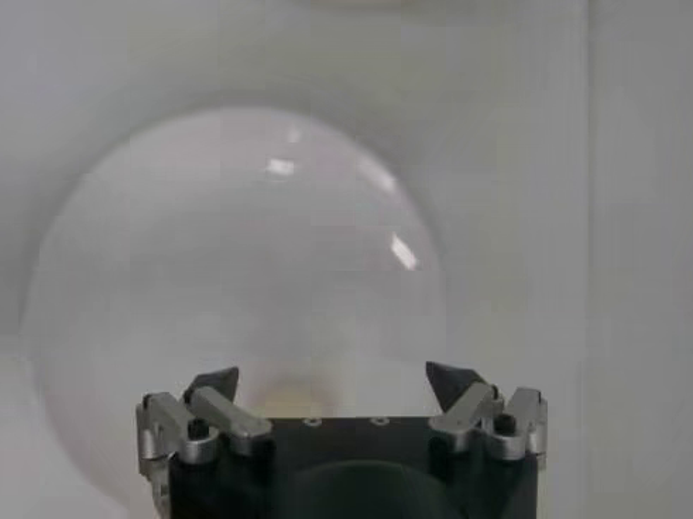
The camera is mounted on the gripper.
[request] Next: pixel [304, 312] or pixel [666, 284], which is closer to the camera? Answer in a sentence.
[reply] Comparing pixel [304, 312] with pixel [666, 284], the nearer to the camera is pixel [304, 312].
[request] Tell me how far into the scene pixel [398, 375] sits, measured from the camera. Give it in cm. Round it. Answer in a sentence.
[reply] From where the picture was taken, pixel [398, 375] is about 41 centimetres away.
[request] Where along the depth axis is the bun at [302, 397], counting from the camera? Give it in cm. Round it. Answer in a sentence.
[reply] The bun at [302, 397] has a depth from the camera of 37 centimetres.
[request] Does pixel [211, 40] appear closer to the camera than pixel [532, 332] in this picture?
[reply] Yes
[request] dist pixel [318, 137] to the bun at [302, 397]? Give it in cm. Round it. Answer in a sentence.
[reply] The straight-line distance between pixel [318, 137] and the bun at [302, 397] is 21 centimetres.
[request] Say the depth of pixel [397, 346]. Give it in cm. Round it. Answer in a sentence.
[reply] In this image, the depth of pixel [397, 346] is roughly 41 centimetres.
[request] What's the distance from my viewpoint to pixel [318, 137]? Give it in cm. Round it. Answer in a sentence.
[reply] The depth of pixel [318, 137] is 37 centimetres.
